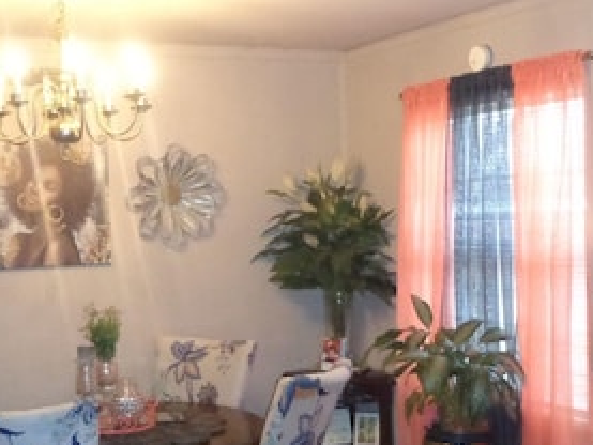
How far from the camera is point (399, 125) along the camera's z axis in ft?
15.6

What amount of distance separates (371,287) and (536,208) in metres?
1.09

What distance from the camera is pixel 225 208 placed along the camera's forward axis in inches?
190

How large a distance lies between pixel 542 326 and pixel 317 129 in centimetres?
178

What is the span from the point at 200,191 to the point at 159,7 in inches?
46.4

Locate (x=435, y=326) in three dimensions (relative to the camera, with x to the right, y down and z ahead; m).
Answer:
(0.61, 0.46, 4.32)

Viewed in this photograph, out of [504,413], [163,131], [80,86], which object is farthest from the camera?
[163,131]

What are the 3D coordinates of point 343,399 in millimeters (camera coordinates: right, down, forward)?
(220, 834, 4578)

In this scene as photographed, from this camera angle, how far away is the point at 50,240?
435 centimetres

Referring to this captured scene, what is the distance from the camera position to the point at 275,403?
3.36 meters

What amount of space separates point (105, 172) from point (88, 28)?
676mm

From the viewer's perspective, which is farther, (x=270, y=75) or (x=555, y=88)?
(x=270, y=75)

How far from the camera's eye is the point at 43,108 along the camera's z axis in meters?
3.32

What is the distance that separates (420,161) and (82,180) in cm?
153

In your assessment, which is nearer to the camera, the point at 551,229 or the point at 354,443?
the point at 551,229

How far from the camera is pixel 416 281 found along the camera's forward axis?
14.6ft

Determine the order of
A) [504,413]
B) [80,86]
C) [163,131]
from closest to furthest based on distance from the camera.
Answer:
[80,86] → [504,413] → [163,131]

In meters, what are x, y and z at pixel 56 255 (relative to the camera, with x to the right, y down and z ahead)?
(-1.09, 0.15, 4.36)

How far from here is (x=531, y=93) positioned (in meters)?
3.87

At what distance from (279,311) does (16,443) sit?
2198mm

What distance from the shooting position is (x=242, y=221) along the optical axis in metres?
4.89

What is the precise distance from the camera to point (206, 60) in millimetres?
4787

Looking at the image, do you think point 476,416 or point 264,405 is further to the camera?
point 264,405
